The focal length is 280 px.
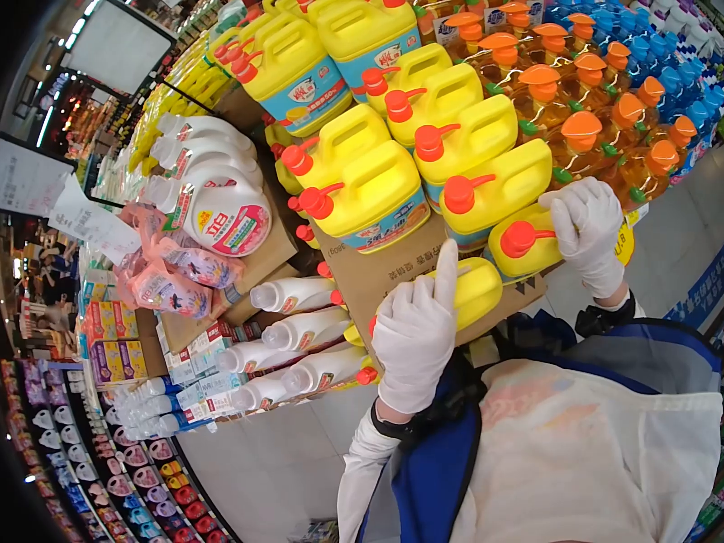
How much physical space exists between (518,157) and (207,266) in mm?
597

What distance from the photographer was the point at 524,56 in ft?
0.93

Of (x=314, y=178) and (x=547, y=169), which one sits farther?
(x=314, y=178)

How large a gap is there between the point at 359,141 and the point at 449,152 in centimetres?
12.3

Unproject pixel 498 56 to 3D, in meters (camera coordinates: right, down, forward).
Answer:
(0.173, -0.293, 0.257)

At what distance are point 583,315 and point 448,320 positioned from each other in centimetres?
21.9

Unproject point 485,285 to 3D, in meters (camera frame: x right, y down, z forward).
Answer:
(0.112, 0.013, 0.236)

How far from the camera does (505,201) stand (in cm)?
27.0

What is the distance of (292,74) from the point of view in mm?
344

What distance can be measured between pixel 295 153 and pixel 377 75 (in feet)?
0.54

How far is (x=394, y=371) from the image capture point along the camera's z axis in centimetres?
24.5

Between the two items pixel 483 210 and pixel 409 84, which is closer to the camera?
pixel 483 210

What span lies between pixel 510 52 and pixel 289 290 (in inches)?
22.70

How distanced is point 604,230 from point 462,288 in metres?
0.15

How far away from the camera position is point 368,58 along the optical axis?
0.33 meters

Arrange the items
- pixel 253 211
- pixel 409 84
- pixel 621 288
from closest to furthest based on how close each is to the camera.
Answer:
1. pixel 621 288
2. pixel 409 84
3. pixel 253 211

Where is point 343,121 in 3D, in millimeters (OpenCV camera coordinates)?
(-29, -189, 316)

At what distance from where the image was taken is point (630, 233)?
359 mm

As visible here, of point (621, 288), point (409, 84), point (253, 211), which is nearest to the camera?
point (621, 288)

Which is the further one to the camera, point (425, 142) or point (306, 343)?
point (306, 343)

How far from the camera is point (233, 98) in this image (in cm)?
64.3

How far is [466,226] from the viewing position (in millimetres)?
293

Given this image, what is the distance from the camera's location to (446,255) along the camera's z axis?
243 millimetres
